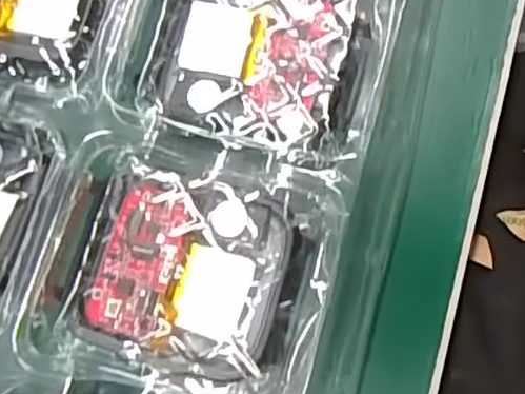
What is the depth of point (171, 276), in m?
0.132
